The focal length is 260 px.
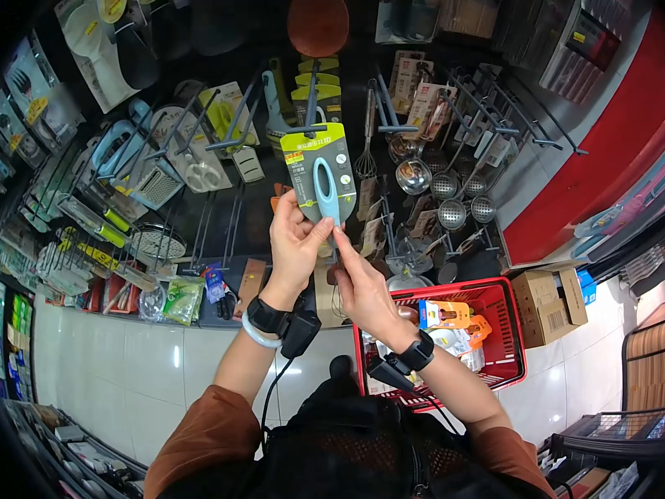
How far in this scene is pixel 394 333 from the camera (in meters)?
0.304

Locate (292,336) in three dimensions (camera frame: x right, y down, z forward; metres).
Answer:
(-0.052, 0.110, 0.309)

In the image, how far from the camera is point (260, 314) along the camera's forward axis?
1.004ft

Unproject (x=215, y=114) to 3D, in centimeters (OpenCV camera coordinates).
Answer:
(-22.7, -25.0, 39.8)

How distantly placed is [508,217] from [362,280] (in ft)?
1.657

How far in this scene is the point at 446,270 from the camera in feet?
2.637

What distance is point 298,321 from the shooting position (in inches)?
12.09

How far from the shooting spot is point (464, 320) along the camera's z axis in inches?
25.16

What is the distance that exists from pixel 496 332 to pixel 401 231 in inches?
19.46

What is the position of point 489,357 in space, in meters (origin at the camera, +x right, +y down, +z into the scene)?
(0.499, 0.355, 0.659)

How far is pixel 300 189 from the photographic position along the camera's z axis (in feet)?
1.028

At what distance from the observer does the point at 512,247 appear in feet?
1.814

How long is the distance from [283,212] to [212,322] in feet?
3.557

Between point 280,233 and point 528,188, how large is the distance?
1.855ft

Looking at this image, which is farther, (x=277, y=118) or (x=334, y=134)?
(x=277, y=118)

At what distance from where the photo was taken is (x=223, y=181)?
56.1cm

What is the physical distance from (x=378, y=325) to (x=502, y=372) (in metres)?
0.580

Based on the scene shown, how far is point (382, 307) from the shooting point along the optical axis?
0.310m

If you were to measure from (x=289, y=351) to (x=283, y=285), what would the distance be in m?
0.091
